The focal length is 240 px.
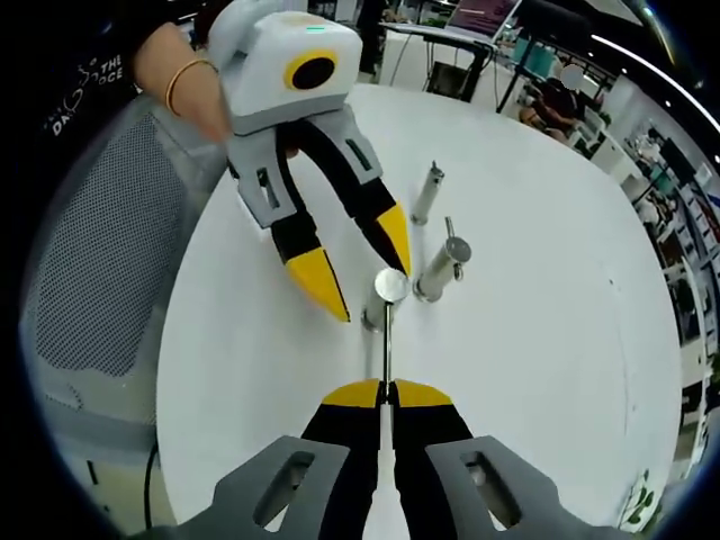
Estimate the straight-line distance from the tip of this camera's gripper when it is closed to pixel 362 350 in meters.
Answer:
0.05

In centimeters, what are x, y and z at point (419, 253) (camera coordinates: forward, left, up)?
(21.7, -4.1, 2.0)

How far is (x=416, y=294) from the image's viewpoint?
19.7 centimetres

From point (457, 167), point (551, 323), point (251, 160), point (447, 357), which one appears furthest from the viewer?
point (457, 167)

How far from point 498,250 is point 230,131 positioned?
26.2cm

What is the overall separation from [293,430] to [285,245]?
128 mm

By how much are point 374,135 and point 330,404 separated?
334 mm

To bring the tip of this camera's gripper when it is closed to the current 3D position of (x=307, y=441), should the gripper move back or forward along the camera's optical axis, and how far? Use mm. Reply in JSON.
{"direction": "back", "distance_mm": 71}

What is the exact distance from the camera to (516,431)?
149 mm

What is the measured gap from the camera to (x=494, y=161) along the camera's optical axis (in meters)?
0.32

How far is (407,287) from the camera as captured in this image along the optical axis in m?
0.13

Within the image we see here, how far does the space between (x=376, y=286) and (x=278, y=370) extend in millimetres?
101

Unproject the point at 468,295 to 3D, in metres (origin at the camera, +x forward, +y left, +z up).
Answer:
(0.204, -0.085, -0.018)

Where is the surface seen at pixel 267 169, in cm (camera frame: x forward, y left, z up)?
(11.4, 6.0, 5.9)

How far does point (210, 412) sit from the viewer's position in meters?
0.13

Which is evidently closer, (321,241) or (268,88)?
(268,88)

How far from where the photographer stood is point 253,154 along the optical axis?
0.11 m

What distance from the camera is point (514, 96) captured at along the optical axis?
1.31 meters

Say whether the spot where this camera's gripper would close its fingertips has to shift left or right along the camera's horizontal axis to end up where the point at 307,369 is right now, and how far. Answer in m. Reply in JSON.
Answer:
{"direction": "left", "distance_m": 0.053}

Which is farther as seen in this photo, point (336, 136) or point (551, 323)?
point (551, 323)

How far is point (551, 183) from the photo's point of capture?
33.1cm

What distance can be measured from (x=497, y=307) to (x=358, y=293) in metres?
0.13

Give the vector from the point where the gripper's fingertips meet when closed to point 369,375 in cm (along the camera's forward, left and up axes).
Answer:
(3.9, 0.8, -1.1)

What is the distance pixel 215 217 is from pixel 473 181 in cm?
31.5

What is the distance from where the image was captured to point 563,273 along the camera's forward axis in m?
0.23

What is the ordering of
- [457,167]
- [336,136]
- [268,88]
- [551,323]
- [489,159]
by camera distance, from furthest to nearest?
[489,159], [457,167], [551,323], [336,136], [268,88]

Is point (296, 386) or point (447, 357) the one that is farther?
point (447, 357)
